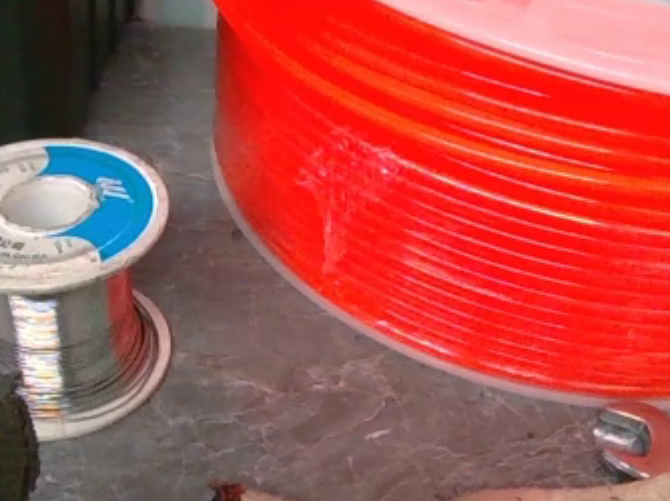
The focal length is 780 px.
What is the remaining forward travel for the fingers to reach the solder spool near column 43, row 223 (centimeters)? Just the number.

10.5

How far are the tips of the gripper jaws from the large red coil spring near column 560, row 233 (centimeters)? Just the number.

13.7

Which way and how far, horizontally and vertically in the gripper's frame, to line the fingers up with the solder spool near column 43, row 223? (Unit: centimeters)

left 9.2, down 4.0

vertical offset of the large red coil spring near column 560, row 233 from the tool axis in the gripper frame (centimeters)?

down 4.9

